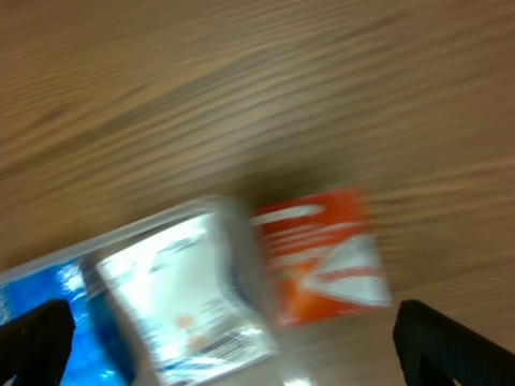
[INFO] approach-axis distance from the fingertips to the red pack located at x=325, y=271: 4.6in
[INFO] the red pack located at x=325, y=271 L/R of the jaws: Right
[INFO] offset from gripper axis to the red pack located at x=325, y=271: 2.5in to the right; 2.9in down
